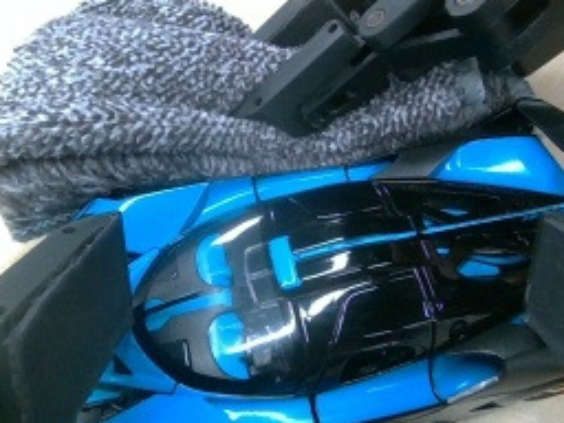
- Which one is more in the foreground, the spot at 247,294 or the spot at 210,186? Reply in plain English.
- The spot at 247,294 is closer.
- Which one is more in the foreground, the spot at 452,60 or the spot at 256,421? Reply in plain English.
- The spot at 256,421 is closer.
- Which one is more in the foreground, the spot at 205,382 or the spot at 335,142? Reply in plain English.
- The spot at 205,382 is closer.
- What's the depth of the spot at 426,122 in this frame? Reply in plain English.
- 4.8 in.
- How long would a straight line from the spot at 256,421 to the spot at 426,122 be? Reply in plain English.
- approx 3.2 in
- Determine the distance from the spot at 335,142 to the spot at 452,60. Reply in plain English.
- About 1.4 in, straight-line.
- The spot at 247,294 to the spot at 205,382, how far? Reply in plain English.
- Just about 0.7 in.
